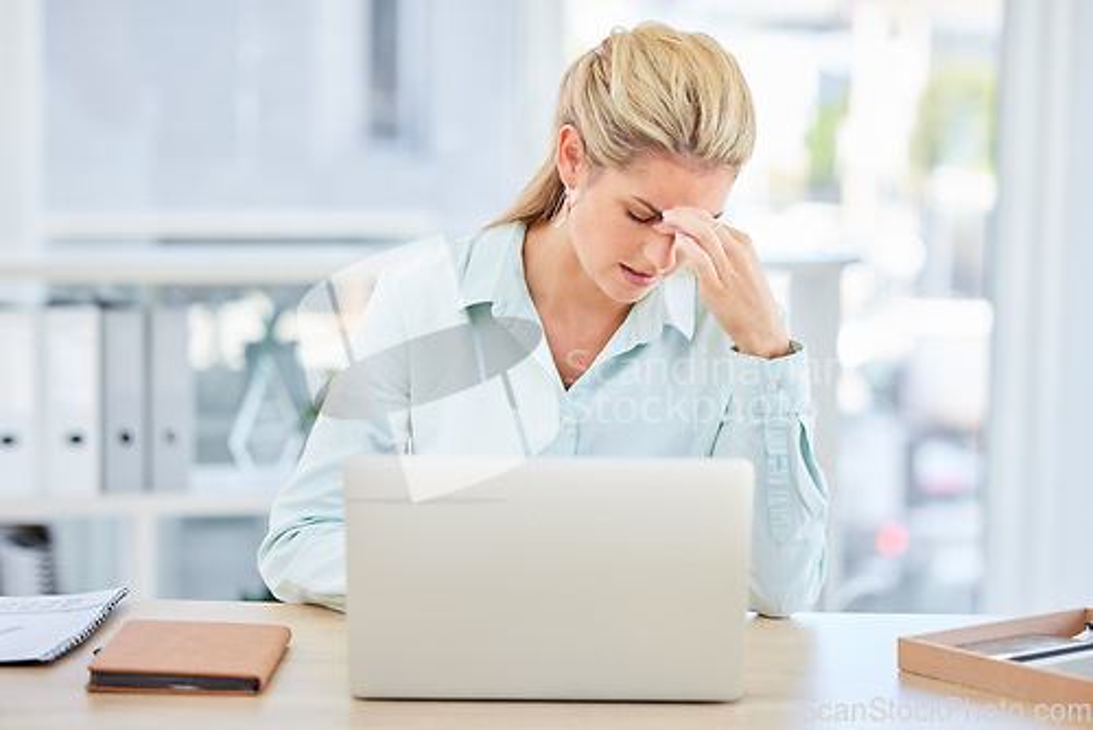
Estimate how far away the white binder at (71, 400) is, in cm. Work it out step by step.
Edge pixels: (73, 305), (71, 494)
Actual size ~ 26.8 cm
Apparent size = sqrt((73 - 71)**2 + (494 - 305)**2) = 189 px
Focal length ~ 2880 px
Distance = focal length * actual size / apparent size = 2880 * 26.8 / 189 = 408.4 cm
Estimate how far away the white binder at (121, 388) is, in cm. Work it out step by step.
Edge pixels: (125, 308), (123, 492)
Actual size ~ 26.3 cm
Apparent size = sqrt((125 - 123)**2 + (492 - 308)**2) = 184 px
Distance = focal length * actual size / apparent size = 2880 * 26.3 / 184 = 411.7 cm
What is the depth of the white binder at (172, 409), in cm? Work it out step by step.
Edge pixels: (172, 307), (172, 491)
Actual size ~ 26.4 cm
Apparent size = 491 - 307 = 184 px
Distance = focal length * actual size / apparent size = 2880 * 26.4 / 184 = 413.2 cm
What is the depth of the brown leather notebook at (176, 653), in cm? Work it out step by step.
Edge pixels: (93, 655), (283, 659)
Actual size ~ 19.9 cm
Apparent size = sqrt((283 - 93)**2 + (659 - 655)**2) = 190 px
Distance = focal length * actual size / apparent size = 2880 * 19.9 / 190 = 301.6 cm
